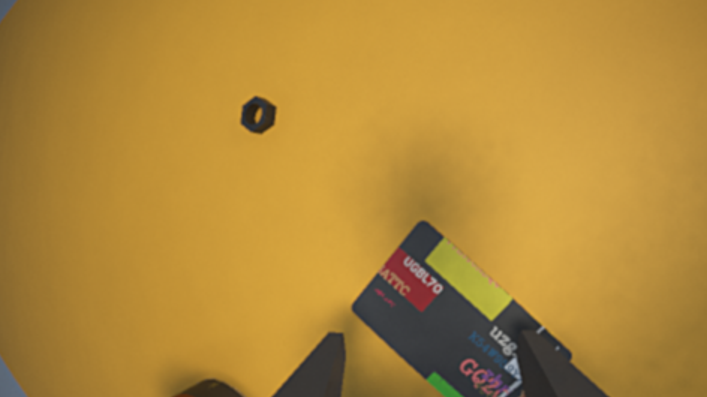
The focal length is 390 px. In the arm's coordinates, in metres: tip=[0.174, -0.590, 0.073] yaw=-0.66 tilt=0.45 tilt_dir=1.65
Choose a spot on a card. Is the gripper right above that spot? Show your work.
Card: pixel (451, 324)
Going straight down, the gripper lands at: (446, 324)
Offset right in the image ≈ 0.002 m
Offset up in the image ≈ 0.000 m
Image right, in the arm's axes = (cos(yaw), sin(yaw)) = (cos(-0.66), sin(-0.66)) = (0.790, -0.613)
Image up, in the arm's axes = (-sin(yaw), cos(yaw)) = (0.613, 0.790)
Move = offset right × image right + offset up × image up = 0.002 × (0.790, -0.613) + 0.000 × (0.613, 0.790) = (0.002, -0.001) m
Target = tip + move = (0.174, -0.590) + (0.002, -0.001) = (0.176, -0.591) m
Distance to move = √(0.002² + (-0.001)²) = 0.002 m
Lined up (within 0.02 m)? 0.002 < 0.02, so yes
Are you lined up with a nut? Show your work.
Nut: pixel (252, 111)
Going straight down, the gripper lands at: (446, 324)
Offset right in the image ≈ -0.097 m
Offset up in the image ≈ 0.097 m
Image right, in the arm's axes = (cos(yaw), sin(yaw)) = (cos(-0.66), sin(-0.66)) = (0.790, -0.613)
Image up, in the arm's axes = (-sin(yaw), cos(yaw)) = (0.613, 0.790)
Move = offset right × image right + offset up × image up = -0.097 × (0.790, -0.613) + 0.097 × (0.613, 0.790) = (-0.017, 0.136) m
Target = tip + move = (0.174, -0.590) + (-0.017, 0.136) = (0.157, -0.454) m
Distance to move = √((-0.017)² + 0.136²) = 0.137 m
Lined up (within 0.02 m)? 0.137 ≥ 0.02, so no
